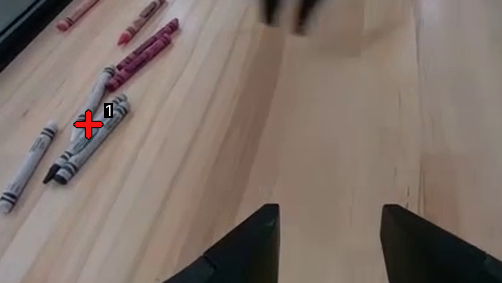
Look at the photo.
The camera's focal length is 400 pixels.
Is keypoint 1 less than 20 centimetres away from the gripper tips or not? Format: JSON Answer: {"answer": false}
